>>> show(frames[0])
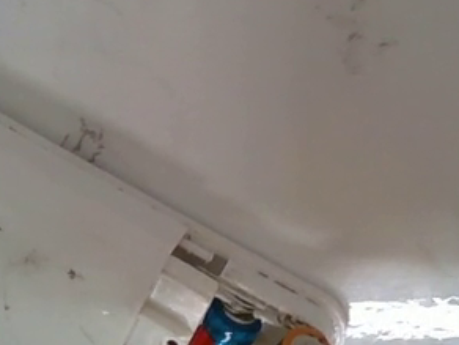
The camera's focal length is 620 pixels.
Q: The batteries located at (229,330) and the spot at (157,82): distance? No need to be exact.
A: 5cm
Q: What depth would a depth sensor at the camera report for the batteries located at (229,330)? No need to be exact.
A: 11cm
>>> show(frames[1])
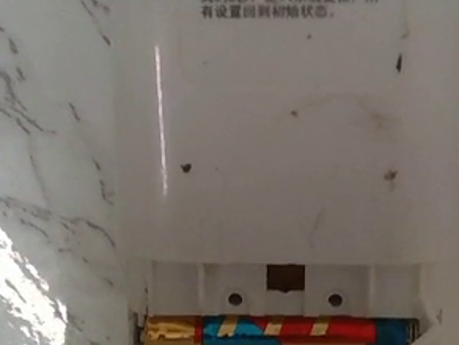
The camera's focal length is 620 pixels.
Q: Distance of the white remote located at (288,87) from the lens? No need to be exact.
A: 9cm
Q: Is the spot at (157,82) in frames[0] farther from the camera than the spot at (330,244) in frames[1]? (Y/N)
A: Y
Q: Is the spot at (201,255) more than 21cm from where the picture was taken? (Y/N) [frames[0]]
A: N
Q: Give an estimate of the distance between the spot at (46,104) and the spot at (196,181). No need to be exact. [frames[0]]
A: 3cm
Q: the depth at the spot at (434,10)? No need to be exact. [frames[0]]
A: 10cm
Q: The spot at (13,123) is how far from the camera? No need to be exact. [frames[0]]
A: 12cm
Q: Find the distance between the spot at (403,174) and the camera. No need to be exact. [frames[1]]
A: 9cm
